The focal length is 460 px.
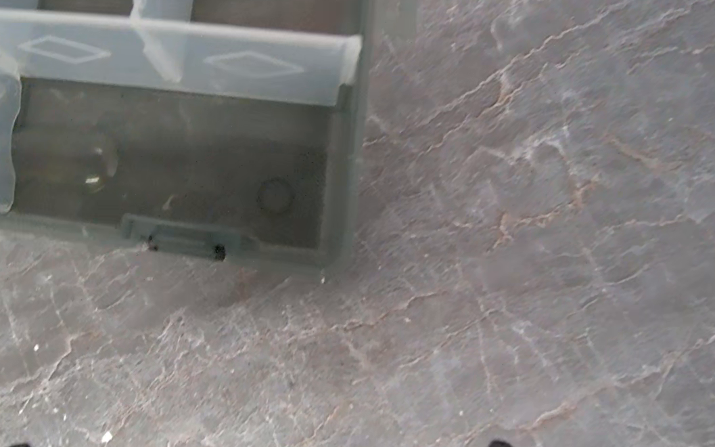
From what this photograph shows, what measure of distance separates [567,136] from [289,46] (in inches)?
4.92

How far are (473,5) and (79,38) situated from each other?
0.16 m

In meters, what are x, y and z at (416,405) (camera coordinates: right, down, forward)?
(0.021, 0.067, 0.190)

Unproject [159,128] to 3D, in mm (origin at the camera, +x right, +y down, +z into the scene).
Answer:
(-87, -39, 186)

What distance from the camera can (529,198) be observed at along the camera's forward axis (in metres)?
0.20

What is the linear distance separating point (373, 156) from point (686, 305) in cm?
13.0

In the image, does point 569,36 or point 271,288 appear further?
point 569,36

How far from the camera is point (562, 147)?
20.7cm

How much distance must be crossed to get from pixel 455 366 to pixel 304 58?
0.12 metres

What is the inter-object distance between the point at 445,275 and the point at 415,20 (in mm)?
102

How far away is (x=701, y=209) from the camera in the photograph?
8.30 inches

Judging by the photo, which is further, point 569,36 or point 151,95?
point 569,36

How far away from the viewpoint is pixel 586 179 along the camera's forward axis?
20.7 centimetres

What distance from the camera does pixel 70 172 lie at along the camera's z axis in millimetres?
180

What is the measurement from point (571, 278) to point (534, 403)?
0.05 m

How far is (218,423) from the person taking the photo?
0.588 ft

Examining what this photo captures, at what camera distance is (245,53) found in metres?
0.15

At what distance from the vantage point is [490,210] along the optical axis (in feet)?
0.66

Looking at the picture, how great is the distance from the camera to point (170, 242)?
0.14m

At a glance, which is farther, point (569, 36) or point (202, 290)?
point (569, 36)

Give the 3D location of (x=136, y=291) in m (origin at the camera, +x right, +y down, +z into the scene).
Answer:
(-0.095, 0.027, 0.180)
